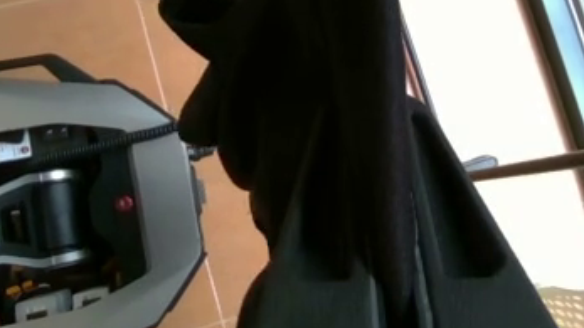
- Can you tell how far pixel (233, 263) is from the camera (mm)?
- 1213 mm
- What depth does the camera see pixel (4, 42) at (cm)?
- 116.0 cm
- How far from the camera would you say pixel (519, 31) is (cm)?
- 126.9 cm
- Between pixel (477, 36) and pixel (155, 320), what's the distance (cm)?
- 93.6 cm
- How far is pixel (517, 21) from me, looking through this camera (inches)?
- 50.0 in
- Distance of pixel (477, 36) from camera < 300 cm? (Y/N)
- Y
